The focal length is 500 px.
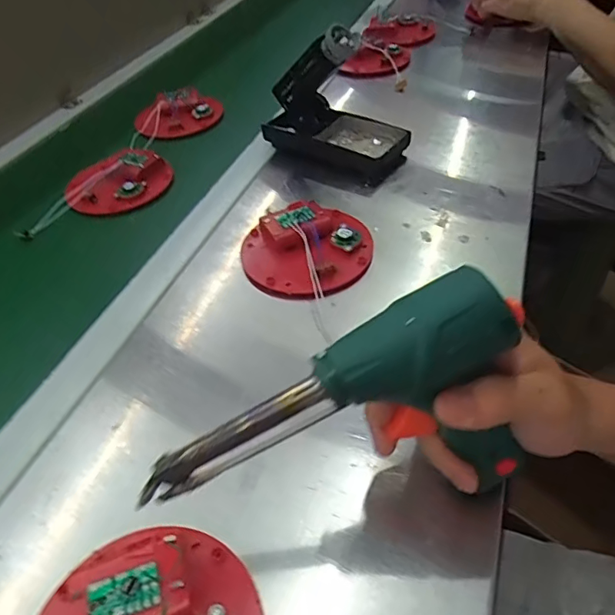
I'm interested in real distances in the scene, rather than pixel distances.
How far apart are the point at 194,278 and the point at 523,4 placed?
2.532ft

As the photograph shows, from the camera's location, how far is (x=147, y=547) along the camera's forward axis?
0.27 metres

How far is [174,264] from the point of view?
476 millimetres

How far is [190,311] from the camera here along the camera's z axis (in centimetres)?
43.1

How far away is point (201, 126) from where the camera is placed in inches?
26.97

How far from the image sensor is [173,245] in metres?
0.50

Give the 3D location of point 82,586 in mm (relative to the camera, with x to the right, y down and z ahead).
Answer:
(-116, 144, 257)

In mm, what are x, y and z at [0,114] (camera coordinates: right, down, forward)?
(-696, -438, 1128)

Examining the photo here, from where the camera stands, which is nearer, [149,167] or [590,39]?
[149,167]

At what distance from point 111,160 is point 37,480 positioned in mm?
409

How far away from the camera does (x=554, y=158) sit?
0.82 meters

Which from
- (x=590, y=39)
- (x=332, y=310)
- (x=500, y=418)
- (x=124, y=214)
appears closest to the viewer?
(x=500, y=418)

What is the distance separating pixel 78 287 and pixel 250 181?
0.769ft

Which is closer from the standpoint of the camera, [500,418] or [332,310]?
[500,418]

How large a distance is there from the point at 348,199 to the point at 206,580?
0.43 meters

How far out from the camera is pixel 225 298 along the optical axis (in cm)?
43.8

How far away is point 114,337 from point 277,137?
33.0 centimetres

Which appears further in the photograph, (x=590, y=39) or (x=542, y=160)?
(x=542, y=160)

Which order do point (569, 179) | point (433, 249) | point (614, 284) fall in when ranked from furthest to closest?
point (614, 284) > point (569, 179) > point (433, 249)

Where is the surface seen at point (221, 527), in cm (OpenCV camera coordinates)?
(-6.7, 16.9, 38.3)

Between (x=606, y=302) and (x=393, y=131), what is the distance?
0.98 metres

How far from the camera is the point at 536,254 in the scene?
1202 mm

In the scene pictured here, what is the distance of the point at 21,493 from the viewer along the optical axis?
32.4 centimetres
